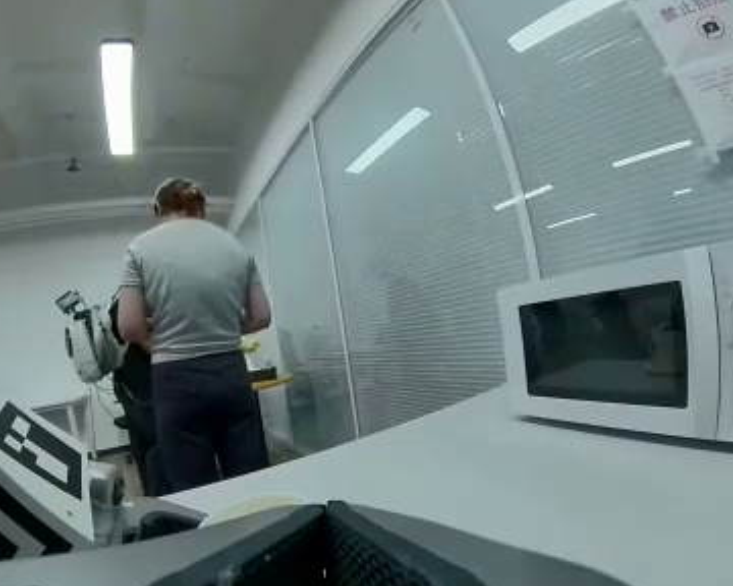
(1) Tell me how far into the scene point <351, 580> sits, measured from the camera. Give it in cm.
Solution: around 6.1cm
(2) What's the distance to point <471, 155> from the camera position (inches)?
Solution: around 40.3in
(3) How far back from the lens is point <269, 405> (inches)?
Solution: around 106.7in
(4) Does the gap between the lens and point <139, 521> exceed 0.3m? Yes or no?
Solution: no
